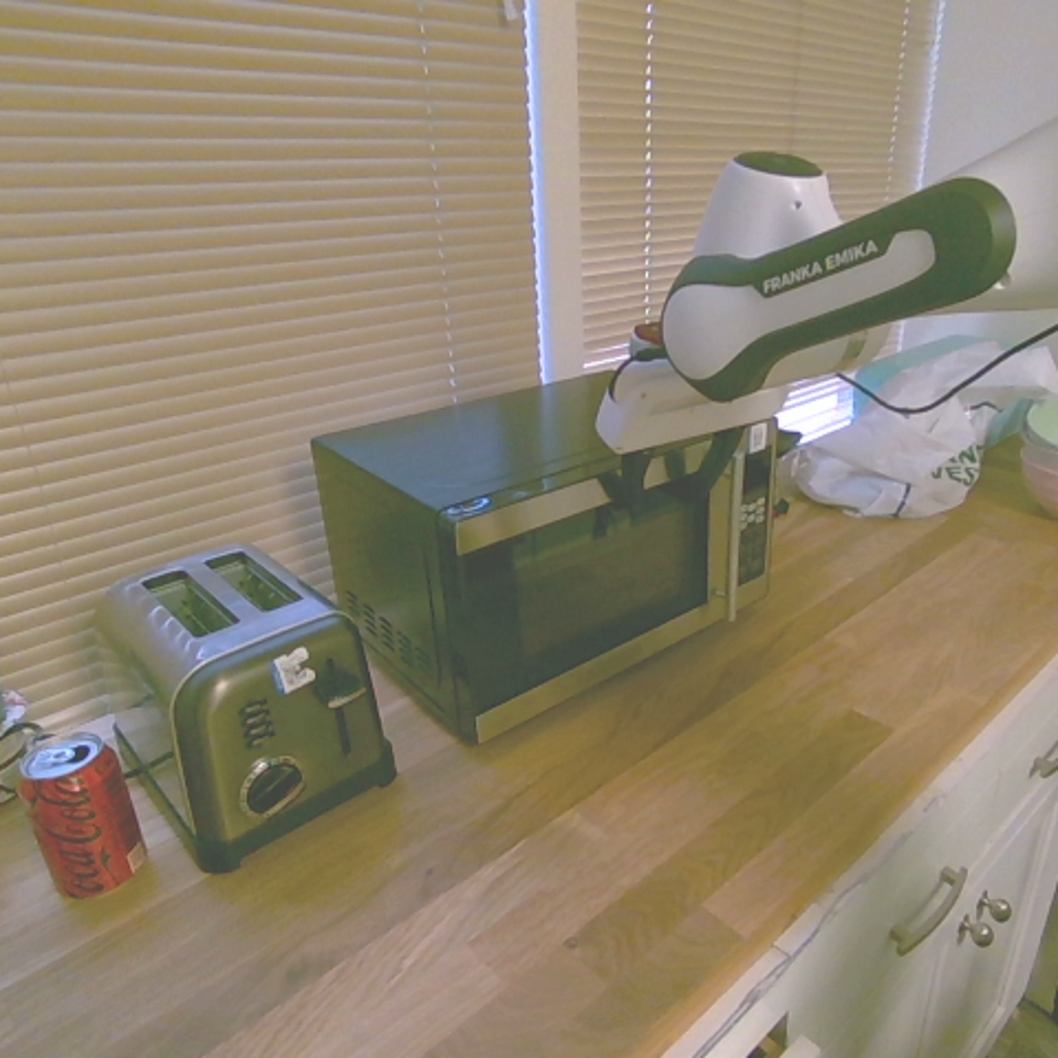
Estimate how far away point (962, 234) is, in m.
0.447
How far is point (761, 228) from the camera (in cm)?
64.4
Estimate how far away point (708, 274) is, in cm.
57.2
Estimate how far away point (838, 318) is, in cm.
50.9
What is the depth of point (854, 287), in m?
0.497
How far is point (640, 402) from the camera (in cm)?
73.1
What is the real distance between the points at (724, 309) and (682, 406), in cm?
20.6
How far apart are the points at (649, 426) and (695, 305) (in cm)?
19.4
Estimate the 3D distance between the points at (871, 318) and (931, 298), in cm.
3.7
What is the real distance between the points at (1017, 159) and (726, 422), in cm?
39.6
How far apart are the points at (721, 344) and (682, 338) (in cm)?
3.3
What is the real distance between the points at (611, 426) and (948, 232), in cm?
35.0
